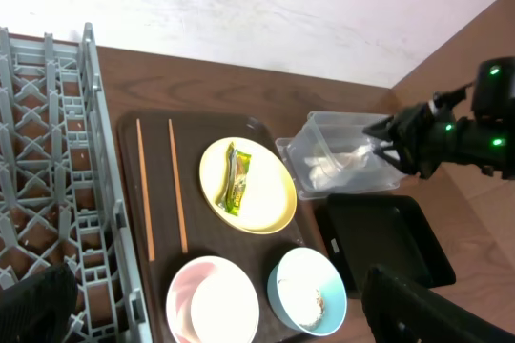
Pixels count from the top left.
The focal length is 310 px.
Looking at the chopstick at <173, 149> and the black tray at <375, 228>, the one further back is the black tray.
